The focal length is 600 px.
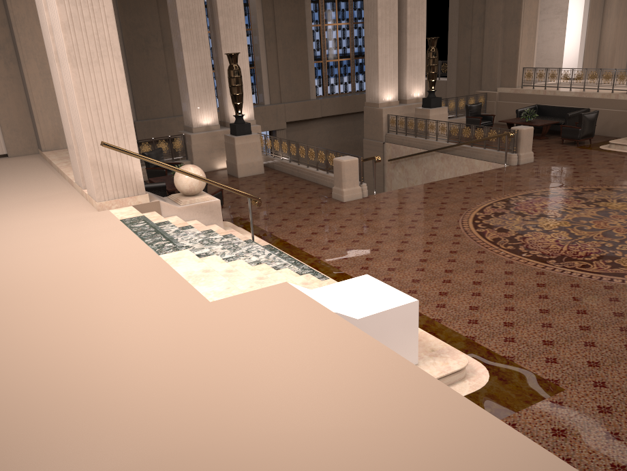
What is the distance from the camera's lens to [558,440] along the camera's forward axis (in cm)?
465

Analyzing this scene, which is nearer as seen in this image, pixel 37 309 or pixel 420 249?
pixel 37 309

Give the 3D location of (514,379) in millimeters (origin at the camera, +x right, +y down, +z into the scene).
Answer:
(1894, 1346, 5541)

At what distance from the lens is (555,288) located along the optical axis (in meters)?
7.47

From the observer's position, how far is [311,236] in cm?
1007

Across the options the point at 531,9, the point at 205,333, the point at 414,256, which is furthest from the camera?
the point at 531,9

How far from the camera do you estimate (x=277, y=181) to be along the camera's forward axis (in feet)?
46.6

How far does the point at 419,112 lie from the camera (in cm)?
1771

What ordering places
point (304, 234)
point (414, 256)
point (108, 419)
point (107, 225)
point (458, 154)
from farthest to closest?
point (458, 154)
point (304, 234)
point (414, 256)
point (107, 225)
point (108, 419)

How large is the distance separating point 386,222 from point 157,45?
46.1ft

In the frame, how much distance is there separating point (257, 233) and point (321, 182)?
357 centimetres

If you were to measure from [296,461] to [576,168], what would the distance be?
12253mm

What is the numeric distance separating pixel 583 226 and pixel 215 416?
7.99m

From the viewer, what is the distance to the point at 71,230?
7.75 meters

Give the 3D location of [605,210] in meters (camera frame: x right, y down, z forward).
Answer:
(5.03, -0.42, 10.48)

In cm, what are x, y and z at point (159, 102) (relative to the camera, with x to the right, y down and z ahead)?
(-541, -462, 2174)

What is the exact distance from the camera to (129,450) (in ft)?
10.9

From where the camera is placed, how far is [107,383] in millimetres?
4034

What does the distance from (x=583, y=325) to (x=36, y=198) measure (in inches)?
320

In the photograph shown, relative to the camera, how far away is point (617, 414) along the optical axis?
493 centimetres

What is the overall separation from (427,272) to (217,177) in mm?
8048

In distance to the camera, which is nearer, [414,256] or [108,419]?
[108,419]

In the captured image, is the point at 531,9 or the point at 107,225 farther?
the point at 531,9
